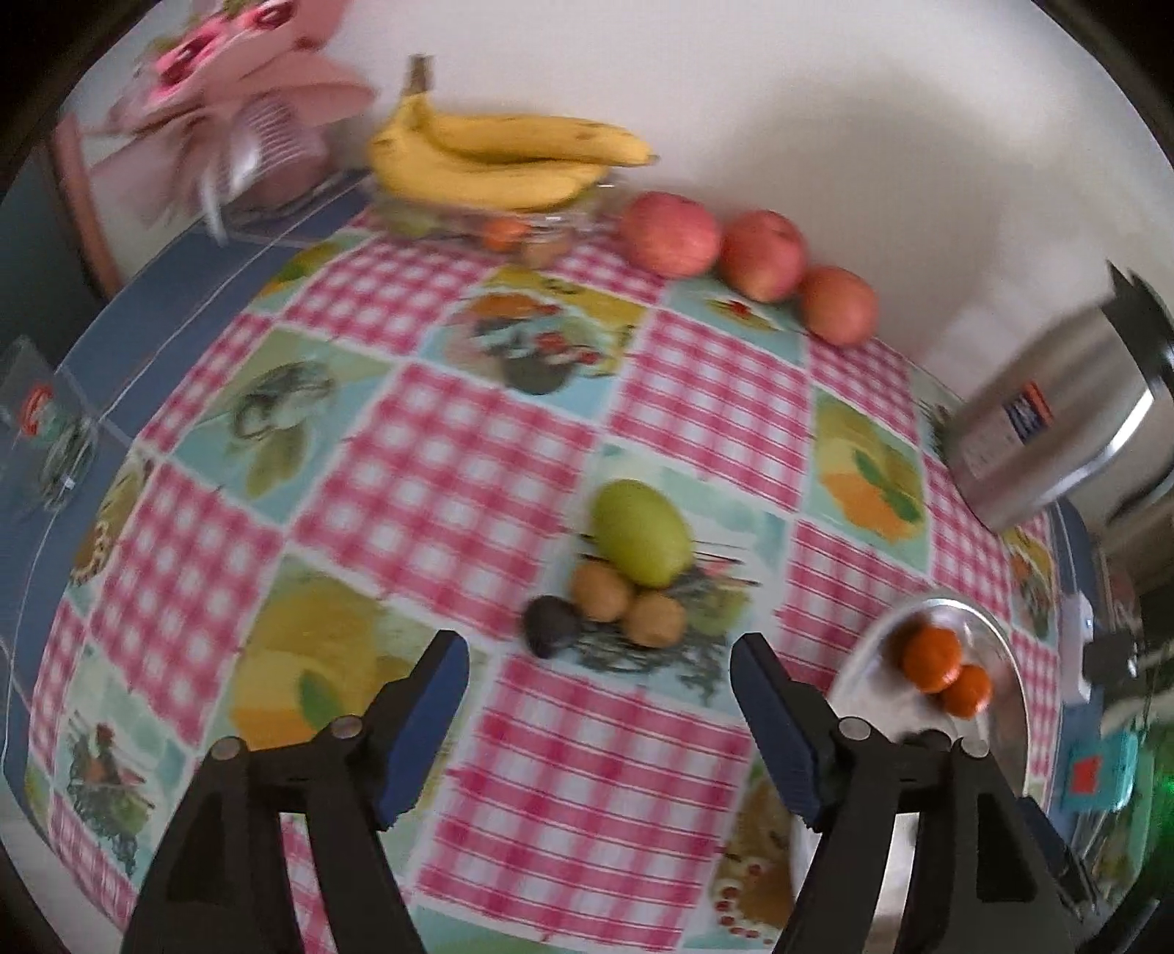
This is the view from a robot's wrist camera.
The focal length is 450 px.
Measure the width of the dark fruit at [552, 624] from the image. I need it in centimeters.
Approx. 2.5 cm.
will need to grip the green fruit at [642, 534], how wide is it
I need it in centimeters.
Approx. 5.0 cm.
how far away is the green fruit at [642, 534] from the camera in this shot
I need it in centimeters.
Approx. 18.7 cm.
